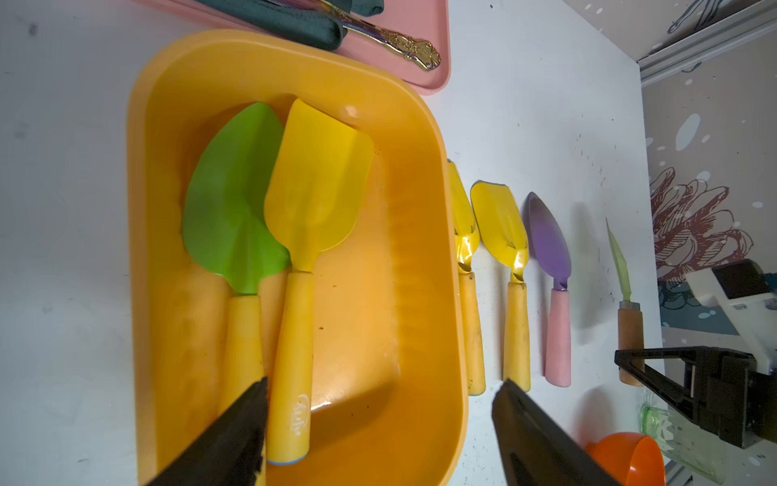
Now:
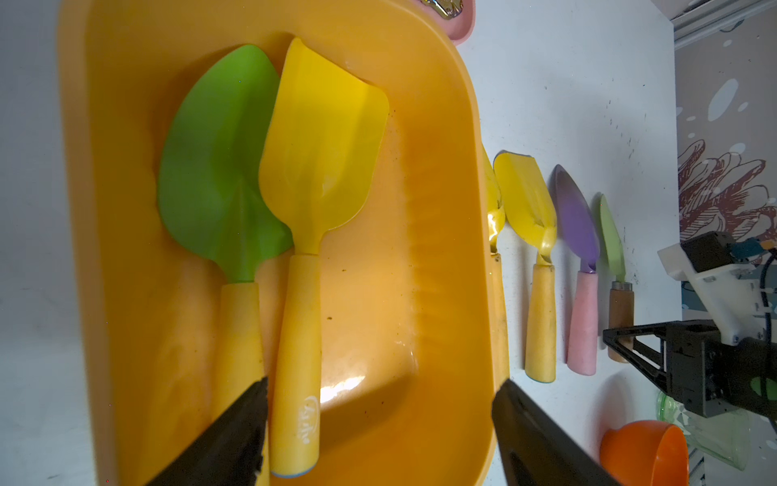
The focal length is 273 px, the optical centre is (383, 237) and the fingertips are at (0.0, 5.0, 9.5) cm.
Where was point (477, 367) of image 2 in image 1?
[448, 372]
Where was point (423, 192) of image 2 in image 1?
[404, 218]
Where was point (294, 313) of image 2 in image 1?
[290, 322]
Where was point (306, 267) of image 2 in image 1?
[302, 283]
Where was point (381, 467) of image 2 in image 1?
[365, 464]
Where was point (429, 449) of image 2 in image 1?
[408, 449]
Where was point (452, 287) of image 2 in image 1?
[427, 301]
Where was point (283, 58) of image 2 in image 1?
[286, 114]
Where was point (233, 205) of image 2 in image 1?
[241, 230]
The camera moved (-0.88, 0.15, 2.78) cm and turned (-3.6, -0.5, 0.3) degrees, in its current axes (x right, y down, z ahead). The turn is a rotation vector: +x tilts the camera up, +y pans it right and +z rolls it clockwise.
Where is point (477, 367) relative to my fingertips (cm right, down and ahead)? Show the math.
In image 1: (448, 372)
Lens distortion: small
Corrected for the turn = (448, 372) rotated by (3.6, 0.5, -0.3) degrees = (449, 351)
Parallax in x = 449 - 477 = -28 px
Pixels from centre = 449 - 383 = 66 px
Depth = (focal length * move right - pixels from centre * move ahead) / parallax = (273 * (-0.88) - 66 * 2.78) / (-28) = (-240.24 - 183.48) / (-28) = -423.72 / (-28) = 15.1 cm
Right of the camera: about 5.2 cm
Down from the camera: about 6.7 cm
From the fingertips = (right, down, depth) - fingertips = (5.2, 6.7, 15.1) - (0.0, 5.0, 9.5) = (5.2, 1.7, 5.6) cm
Between the fingers? no
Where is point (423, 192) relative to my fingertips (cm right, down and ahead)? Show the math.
In image 1: (404, 218)
Lens distortion: small
Corrected for the turn = (404, 218) rotated by (3.6, 0.5, -0.3) degrees = (406, 201)
Parallax in x = 406 - 423 = -17 px
Pixels from centre = 406 - 383 = 23 px
Depth = (focal length * move right - pixels from centre * move ahead) / parallax = (273 * (-0.88) - 23 * 2.78) / (-17) = (-240.24 - 63.94) / (-17) = -304.18 / (-17) = 17.9 cm
Right of the camera: about 2.6 cm
Down from the camera: about -2.8 cm
From the fingertips = (right, down, depth) - fingertips = (2.6, -2.8, 17.9) - (0.0, 5.0, 9.5) = (2.6, -7.8, 8.4) cm
Between the fingers? no
